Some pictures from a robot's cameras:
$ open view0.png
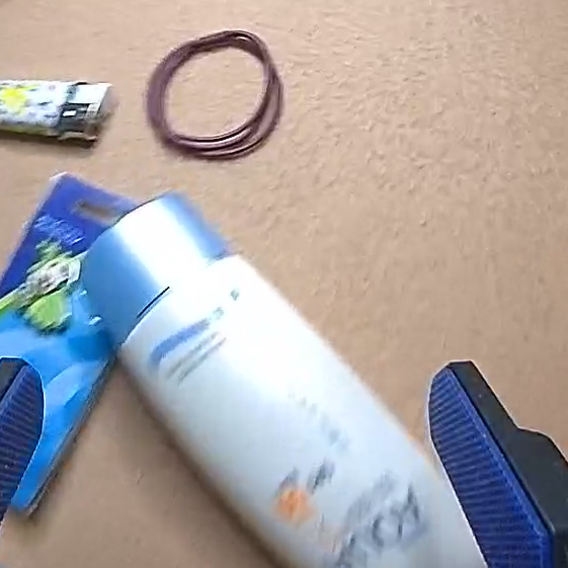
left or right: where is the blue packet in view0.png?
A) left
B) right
A)
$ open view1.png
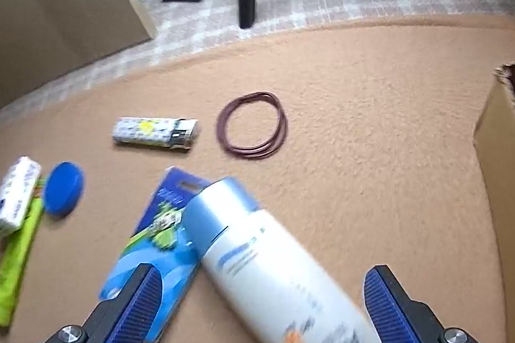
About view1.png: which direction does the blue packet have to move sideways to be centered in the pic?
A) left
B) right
B)
